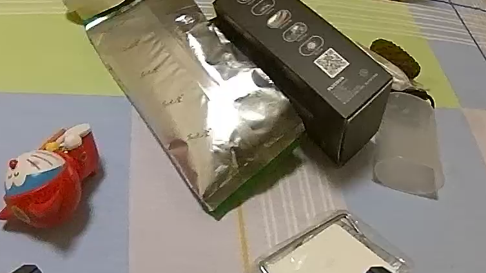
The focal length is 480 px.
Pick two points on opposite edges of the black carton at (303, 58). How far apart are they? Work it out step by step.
Real size ≈ 5.4 cm
Opposite edges: (276, 85), (336, 28)
Size in pixels = √((336 − 276)² + (85 − 28)²) = 83 px
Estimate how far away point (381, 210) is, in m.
0.32
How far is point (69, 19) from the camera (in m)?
0.39
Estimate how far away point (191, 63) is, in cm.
31.3
